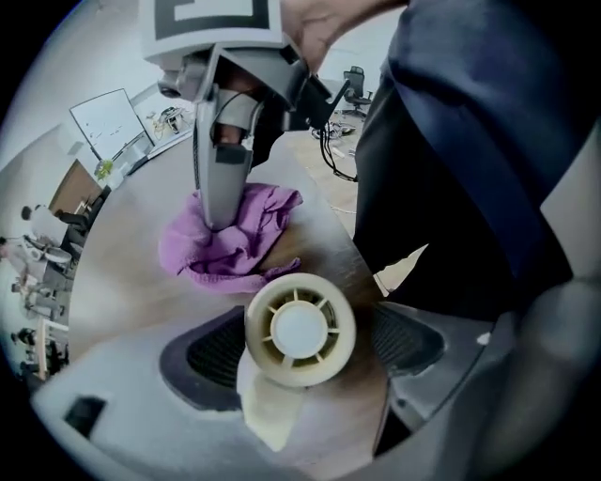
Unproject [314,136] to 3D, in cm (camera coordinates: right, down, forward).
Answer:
(12.8, -150.5, 185.0)

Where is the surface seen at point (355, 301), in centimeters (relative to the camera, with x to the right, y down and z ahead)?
(4.5, 5.8, 11.9)

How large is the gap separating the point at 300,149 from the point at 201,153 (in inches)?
77.26

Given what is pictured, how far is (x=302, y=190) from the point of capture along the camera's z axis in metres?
0.193

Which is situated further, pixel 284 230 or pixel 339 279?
pixel 284 230

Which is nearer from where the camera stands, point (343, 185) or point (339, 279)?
point (339, 279)

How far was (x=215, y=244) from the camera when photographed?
0.112 meters

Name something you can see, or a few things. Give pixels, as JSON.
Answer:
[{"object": "fan", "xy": [300, 330]}]

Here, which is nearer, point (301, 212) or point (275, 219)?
point (275, 219)

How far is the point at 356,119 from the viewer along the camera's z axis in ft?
7.014

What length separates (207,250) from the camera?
4.43 inches

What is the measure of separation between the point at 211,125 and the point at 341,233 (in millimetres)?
152

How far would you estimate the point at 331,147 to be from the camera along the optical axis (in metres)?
1.653

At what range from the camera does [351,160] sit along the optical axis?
1539 mm

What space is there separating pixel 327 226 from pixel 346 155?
1800mm

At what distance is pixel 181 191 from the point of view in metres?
0.216

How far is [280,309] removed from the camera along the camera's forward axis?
79mm

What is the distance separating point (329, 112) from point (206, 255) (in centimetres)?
18.0
